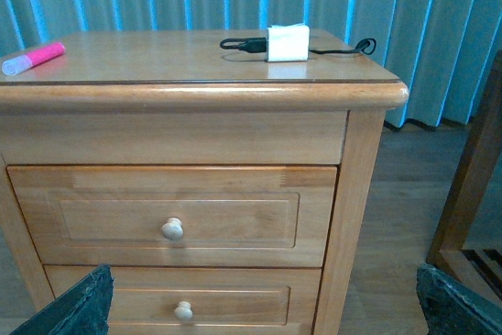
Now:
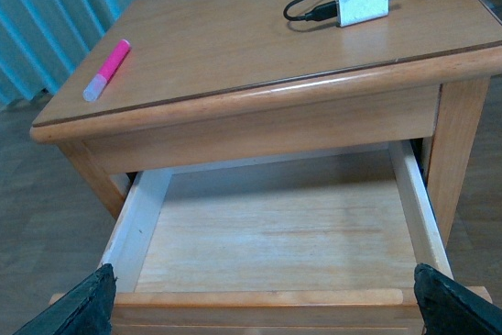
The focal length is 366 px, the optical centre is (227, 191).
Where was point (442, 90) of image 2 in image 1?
[349, 118]
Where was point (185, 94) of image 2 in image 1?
[115, 80]
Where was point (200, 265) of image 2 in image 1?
hidden
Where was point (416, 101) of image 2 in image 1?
[327, 124]
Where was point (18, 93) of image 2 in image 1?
out of view
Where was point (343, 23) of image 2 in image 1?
[271, 59]
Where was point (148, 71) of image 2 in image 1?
[80, 66]
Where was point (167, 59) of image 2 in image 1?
[102, 62]
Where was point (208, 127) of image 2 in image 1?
[132, 120]
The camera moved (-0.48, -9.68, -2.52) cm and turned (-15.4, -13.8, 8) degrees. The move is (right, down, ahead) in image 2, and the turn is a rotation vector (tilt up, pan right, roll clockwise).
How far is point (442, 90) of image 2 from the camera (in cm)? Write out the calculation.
Same point in image 1: (349, 118)
Lens distortion: small
Without the rotation = (349, 118) rotated by (15.4, 13.8, -8) degrees = (457, -39)
Parallax in y = -39 − 90 = -129 px
Pixels from centre = -39 − 191 = -230 px
Depth = (focal length × move down − pixels from centre × move ahead) / parallax = (366 × (-9.68) − (-230) × (-2.52)) / (-129) = (-3542.88 − 579.6) / (-129) = -4122.48 / (-129) = 32.0 cm
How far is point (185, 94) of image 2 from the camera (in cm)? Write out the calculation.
Same point in image 1: (115, 80)
Lens distortion: small
Without the rotation = (115, 80) rotated by (15.4, 13.8, -8) degrees = (177, -18)
Parallax in y = -18 − 94 = -112 px
Pixels from centre = -18 − 191 = -209 px
Depth = (focal length × move down − pixels from centre × move ahead) / parallax = (366 × (-9.68) − (-209) × (-2.52)) / (-112) = (-3542.88 − 526.68) / (-112) = -4069.56 / (-112) = 36.3 cm
